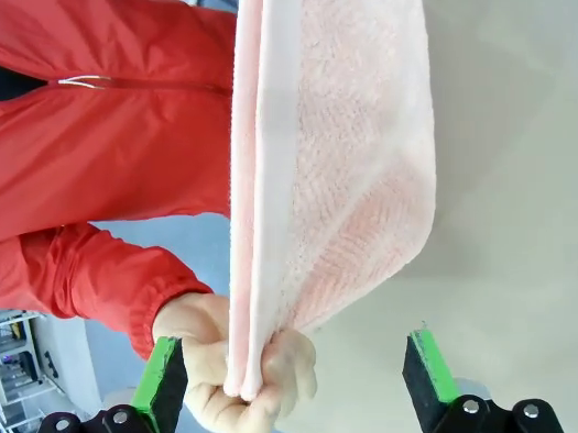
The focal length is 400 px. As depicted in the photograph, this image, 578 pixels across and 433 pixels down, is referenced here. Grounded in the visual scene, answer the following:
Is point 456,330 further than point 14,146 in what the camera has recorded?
Yes

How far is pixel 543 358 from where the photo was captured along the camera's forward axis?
460 mm

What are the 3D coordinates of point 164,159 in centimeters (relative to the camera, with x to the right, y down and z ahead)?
(-17.8, -8.2, 55.1)

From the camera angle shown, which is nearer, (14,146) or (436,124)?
(14,146)

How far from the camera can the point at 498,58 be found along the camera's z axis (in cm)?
46.3

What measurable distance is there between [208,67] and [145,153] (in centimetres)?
16.9

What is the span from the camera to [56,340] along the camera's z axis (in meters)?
3.563

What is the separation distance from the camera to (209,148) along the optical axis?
0.612 meters

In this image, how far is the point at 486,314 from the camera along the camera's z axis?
507mm

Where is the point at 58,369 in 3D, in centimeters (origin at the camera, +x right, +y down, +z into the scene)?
(-255.0, 166.1, 366.6)

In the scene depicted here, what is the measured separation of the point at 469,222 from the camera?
1.681ft

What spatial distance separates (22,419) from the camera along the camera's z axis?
14.153ft

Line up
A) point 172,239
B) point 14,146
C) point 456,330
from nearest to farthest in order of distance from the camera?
point 14,146
point 456,330
point 172,239

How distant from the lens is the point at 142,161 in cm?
52.1

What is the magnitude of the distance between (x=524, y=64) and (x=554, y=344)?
388 mm

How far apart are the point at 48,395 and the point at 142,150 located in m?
5.042

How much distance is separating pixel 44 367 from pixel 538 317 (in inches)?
201.57

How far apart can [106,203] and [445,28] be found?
53.3 centimetres

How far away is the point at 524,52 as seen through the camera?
44.0 cm

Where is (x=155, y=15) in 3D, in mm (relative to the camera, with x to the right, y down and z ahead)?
(-190, -288, 500)

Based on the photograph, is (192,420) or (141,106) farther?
(192,420)

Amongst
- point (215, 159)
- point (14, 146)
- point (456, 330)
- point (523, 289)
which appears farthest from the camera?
point (215, 159)

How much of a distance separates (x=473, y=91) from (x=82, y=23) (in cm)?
52.6
